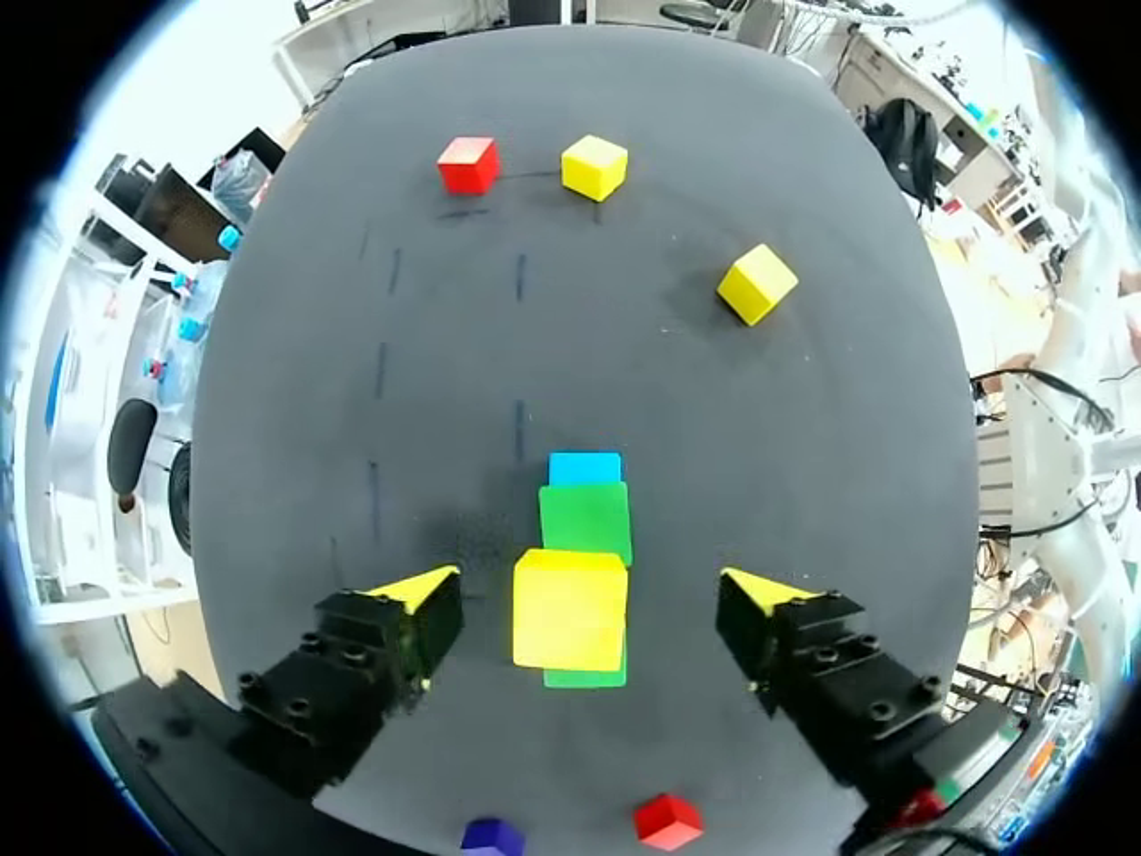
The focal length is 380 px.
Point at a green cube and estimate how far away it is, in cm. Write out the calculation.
Location: (583, 518)
Opposite edges: (542, 528), (627, 524)
Size in pixels = √((627 − 542)² + (528 − 524)²) = 85 px
True size ≈ 2.9 cm
Depth = focal length × true size / size in pixels = 380 × 2.9 / 85 = 13.0 cm
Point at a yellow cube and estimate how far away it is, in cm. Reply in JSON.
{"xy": [758, 277], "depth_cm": 17.1}
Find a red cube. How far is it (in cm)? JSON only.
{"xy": [469, 161], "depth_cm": 18.0}
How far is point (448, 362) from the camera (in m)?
0.19
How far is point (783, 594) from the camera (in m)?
0.08
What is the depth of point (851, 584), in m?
0.18
